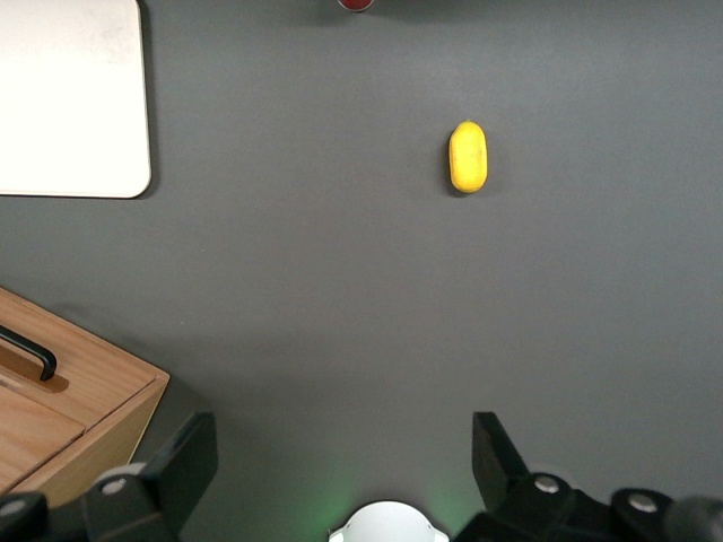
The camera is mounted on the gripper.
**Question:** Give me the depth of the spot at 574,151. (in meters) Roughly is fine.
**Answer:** 0.57

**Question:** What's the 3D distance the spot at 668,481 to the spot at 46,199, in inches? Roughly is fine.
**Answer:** 39

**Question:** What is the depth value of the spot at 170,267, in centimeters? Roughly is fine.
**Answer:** 61

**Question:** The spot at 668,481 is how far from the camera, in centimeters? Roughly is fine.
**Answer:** 65

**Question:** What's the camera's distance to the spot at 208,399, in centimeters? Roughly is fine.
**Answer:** 64

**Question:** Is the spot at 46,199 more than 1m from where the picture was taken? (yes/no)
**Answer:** No

